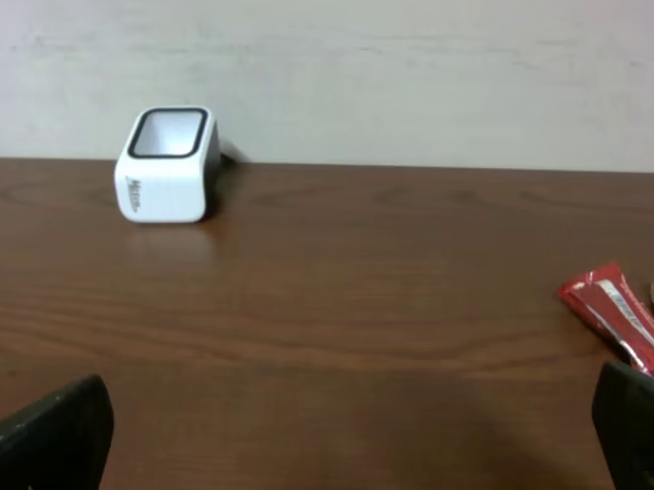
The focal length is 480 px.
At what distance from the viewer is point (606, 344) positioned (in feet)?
1.081

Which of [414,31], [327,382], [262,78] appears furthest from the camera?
[262,78]

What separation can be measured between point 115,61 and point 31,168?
191 mm

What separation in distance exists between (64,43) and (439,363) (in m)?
0.557

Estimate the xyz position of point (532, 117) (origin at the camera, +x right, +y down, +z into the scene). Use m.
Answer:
(0.242, -0.151, 0.553)

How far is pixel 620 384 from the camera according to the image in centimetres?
8.4

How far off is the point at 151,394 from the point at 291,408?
0.093m

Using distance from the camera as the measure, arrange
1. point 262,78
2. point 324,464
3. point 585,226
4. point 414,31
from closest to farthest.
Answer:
1. point 324,464
2. point 585,226
3. point 414,31
4. point 262,78

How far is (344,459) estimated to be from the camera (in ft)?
0.876

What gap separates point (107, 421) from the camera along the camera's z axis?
9.6 cm

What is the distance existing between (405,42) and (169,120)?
27.3cm

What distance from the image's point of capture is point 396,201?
0.525 meters

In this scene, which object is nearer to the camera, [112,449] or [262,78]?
[112,449]

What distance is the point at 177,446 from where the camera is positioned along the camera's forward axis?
0.279 meters

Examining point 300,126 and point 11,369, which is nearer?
point 11,369

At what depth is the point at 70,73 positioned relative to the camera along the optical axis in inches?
23.05

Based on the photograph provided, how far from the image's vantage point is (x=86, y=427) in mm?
88

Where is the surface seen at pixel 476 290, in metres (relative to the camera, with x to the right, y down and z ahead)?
(0.122, 0.037, 0.388)

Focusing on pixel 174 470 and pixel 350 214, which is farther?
pixel 350 214

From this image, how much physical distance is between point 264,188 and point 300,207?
0.066 m

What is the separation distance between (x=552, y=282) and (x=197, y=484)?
1.006ft

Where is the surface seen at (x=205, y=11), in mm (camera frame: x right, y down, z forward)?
(-134, -261, 532)

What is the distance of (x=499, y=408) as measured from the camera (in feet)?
0.953
